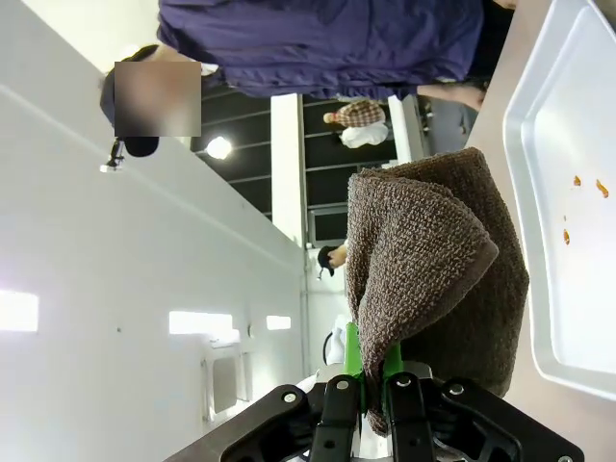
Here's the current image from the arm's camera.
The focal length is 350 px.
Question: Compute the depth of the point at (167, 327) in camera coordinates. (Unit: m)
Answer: 2.40

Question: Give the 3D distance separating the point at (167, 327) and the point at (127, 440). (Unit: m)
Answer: 0.90

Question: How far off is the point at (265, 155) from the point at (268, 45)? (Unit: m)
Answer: 6.72

